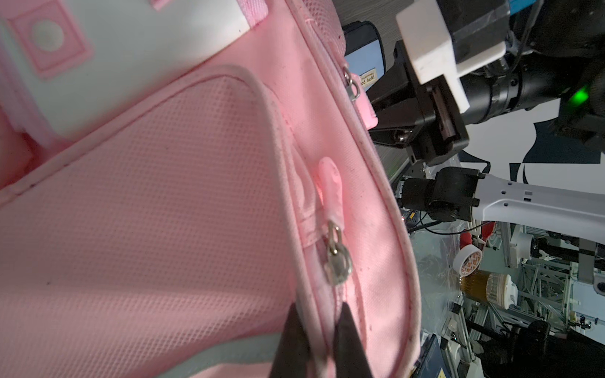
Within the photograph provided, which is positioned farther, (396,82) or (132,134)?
(396,82)

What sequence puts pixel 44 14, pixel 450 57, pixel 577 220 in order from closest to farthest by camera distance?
pixel 44 14
pixel 450 57
pixel 577 220

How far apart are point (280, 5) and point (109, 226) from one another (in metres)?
0.117

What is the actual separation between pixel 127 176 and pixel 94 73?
4.3 centimetres

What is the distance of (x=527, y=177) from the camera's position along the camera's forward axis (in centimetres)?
61.1

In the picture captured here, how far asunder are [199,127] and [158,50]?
41 millimetres

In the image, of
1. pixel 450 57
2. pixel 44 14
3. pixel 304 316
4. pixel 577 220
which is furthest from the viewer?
pixel 577 220

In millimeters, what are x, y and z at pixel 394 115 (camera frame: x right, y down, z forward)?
(74, -56, 191)

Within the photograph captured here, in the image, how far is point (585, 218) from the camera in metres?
0.305

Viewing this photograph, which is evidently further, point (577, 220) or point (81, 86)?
point (577, 220)

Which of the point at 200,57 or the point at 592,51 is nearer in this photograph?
the point at 200,57

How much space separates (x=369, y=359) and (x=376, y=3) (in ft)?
1.699

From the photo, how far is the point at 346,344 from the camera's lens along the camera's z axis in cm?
7.3

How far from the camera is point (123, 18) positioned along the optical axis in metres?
0.105

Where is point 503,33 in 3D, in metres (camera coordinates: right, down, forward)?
(0.099, -0.071, 0.112)

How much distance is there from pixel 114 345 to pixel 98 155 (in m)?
0.076

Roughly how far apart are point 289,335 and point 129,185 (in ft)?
0.279

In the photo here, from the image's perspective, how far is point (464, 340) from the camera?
0.762 m

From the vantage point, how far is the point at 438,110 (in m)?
0.177

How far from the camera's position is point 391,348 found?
108mm

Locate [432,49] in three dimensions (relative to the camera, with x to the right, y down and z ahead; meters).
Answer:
(0.065, -0.065, 0.116)

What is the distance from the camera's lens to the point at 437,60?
0.402 feet

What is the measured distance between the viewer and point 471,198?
0.379 meters
